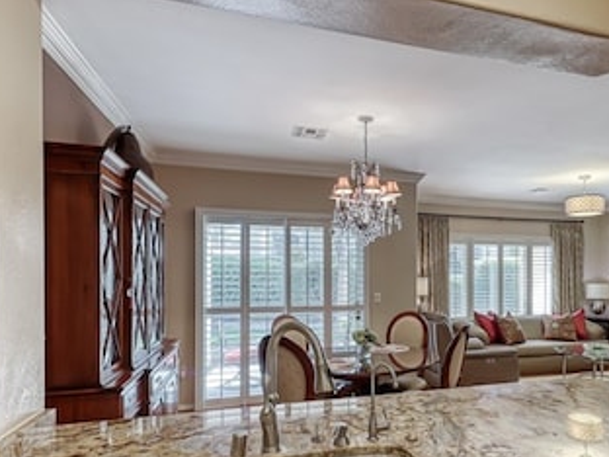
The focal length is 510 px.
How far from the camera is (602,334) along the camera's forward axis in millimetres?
7359

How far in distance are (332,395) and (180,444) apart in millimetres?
2228

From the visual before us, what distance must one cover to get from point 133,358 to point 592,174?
17.3 ft

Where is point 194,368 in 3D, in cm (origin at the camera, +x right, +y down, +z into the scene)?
(-108, 145, 541)

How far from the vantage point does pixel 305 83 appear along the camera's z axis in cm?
346

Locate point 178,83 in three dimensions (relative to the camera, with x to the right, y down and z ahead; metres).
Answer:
(-0.75, -0.91, 3.63)

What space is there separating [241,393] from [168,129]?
272cm

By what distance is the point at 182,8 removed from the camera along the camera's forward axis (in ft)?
8.70

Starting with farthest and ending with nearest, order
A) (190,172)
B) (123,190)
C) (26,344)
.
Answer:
1. (190,172)
2. (123,190)
3. (26,344)

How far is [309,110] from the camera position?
157 inches

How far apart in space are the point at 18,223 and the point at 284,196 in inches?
167

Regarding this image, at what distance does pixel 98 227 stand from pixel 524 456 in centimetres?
207

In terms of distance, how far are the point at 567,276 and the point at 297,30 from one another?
23.3ft

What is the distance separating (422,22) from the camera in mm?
1822

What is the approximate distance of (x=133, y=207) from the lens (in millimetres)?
3134

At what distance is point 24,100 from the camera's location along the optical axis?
66.8 inches

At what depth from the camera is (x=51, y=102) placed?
2.98 m

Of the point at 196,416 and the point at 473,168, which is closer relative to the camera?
the point at 196,416

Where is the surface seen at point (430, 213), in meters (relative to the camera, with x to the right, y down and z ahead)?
(1.98, -0.21, 7.72)

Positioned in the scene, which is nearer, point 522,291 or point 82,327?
point 82,327

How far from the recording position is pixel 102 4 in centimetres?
269

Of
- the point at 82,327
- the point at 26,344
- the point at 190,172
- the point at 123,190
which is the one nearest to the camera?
the point at 26,344

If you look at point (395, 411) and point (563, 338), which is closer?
point (395, 411)
